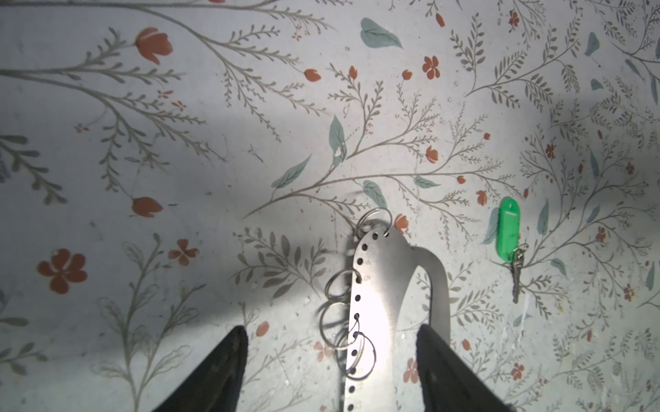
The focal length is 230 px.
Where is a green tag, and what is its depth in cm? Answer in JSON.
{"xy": [509, 209], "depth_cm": 19.0}
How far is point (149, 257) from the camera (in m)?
0.111
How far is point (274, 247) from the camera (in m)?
0.130
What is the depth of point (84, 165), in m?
0.104
